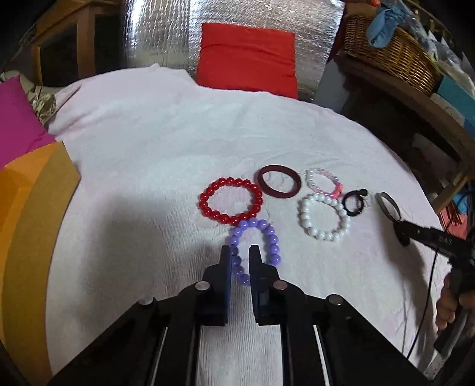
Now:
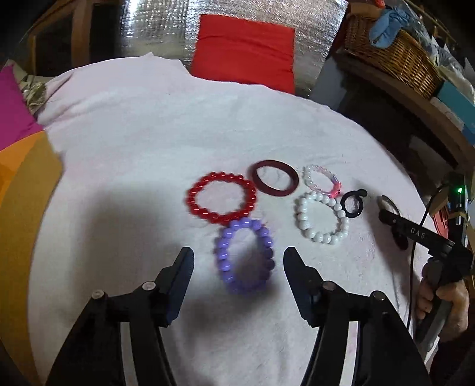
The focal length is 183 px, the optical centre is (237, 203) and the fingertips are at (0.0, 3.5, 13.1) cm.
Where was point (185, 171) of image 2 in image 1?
[196, 177]
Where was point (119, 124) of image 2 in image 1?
[129, 134]
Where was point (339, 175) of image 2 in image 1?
[340, 176]
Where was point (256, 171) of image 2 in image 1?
[262, 175]
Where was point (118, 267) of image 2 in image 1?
[134, 267]
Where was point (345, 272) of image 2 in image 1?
[346, 269]
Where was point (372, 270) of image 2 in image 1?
[374, 268]
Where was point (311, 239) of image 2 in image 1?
[313, 237]
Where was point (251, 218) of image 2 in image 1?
[258, 218]
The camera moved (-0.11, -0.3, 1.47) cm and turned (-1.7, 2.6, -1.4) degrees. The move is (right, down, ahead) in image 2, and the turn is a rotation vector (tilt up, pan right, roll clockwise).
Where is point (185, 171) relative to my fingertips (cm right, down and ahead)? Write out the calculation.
In image 1: (196, 177)
Lens distortion: small
Without the rotation = (196, 177) rotated by (1.7, -2.6, 1.4) degrees = (188, 170)
Disparity in x = 188 - 185 = 3 px, too small to triangulate
Depth: about 17.9 cm
Right of the camera: about -5.2 cm
Down from the camera: about -3.3 cm
Offset = (right, down, depth) - fingertips = (-5.2, -3.3, 17.9) - (0.0, 3.5, 13.1) = (-5.2, -6.8, 4.8) cm
Would closing now pinch that exact spot? no
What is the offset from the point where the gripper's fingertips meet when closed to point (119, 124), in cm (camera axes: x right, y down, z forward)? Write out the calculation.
In image 1: (129, 134)
Lens distortion: too large to triangulate
Depth: about 22.5 cm
Right of the camera: about -18.7 cm
Down from the camera: about -12.6 cm
Offset = (right, down, depth) - fingertips = (-18.7, -12.6, 22.5) - (0.0, 3.5, 13.1) = (-18.7, -16.1, 9.4) cm
Would closing now pinch that exact spot? no
